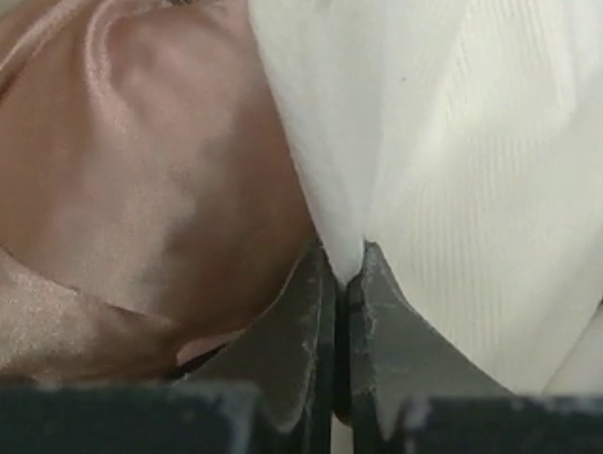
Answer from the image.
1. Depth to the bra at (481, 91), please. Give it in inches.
5.7
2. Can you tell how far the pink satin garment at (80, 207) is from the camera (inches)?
6.4
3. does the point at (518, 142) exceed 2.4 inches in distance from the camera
Yes
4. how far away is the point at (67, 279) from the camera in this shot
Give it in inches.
6.4
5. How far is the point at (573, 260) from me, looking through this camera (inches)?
6.0
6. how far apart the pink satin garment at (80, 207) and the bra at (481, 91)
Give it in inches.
3.5
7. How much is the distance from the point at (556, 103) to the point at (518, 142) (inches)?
0.5
